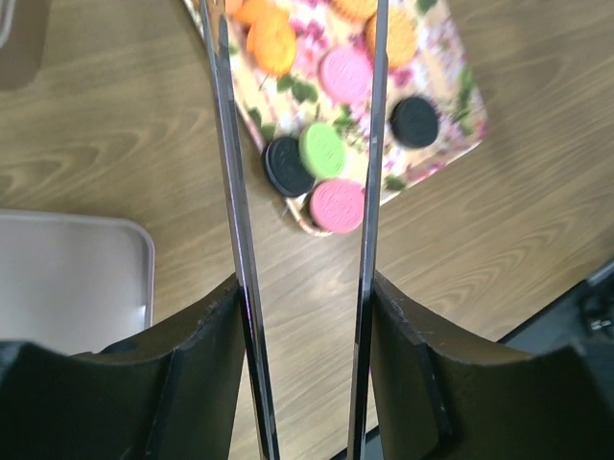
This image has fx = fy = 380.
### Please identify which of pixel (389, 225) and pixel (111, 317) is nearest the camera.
pixel (111, 317)

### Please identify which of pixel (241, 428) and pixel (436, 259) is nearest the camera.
pixel (241, 428)

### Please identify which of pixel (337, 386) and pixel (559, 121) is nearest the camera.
pixel (337, 386)

